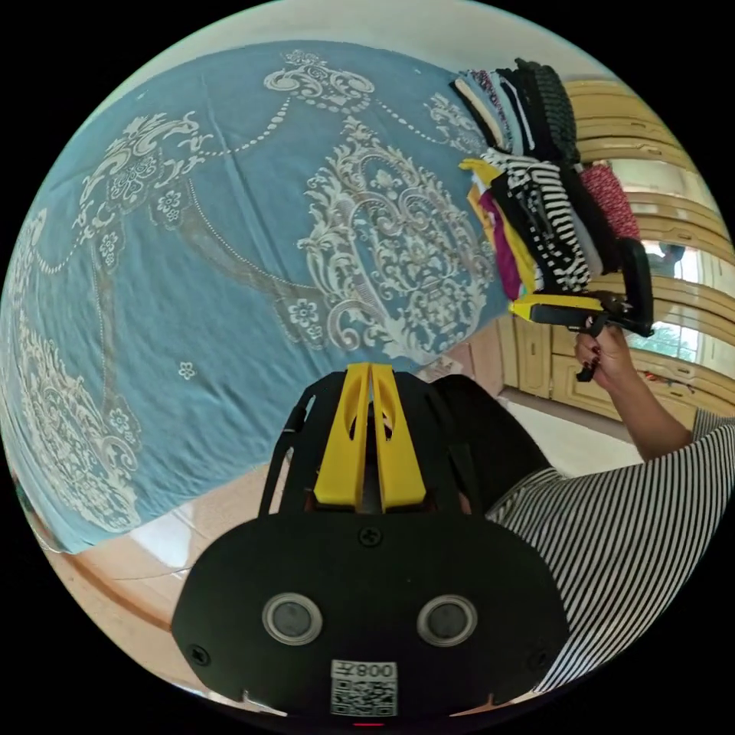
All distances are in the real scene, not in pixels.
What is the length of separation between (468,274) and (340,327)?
0.260 meters

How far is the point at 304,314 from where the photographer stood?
9.55 inches

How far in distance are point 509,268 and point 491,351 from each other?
1.043m

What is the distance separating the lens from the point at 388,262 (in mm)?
277

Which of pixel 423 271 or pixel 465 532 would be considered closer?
pixel 465 532

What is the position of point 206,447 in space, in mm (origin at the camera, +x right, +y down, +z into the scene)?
(-206, 91, 212)

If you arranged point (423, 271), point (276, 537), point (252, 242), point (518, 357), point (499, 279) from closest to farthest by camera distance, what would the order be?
point (276, 537) < point (252, 242) < point (423, 271) < point (499, 279) < point (518, 357)

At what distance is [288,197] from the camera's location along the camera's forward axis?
0.201 metres

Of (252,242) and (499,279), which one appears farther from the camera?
(499,279)

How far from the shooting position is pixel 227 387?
21.6 centimetres

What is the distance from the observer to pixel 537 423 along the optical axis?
3.790 ft

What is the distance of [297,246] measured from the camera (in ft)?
0.730

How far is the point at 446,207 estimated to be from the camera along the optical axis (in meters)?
0.308

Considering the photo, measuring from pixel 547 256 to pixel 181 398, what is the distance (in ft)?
1.925

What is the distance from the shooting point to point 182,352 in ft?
0.609

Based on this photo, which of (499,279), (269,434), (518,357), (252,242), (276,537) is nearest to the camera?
(276,537)

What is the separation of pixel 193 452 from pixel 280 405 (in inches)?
5.34

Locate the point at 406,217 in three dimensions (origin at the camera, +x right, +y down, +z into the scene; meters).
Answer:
(0.054, -0.243, 0.277)

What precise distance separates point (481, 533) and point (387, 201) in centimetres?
37.0

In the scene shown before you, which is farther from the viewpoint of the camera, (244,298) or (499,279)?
(499,279)

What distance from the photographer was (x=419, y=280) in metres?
0.305

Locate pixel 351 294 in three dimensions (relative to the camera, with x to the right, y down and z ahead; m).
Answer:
(-0.026, -0.102, 0.263)

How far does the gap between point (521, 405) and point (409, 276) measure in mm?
1370
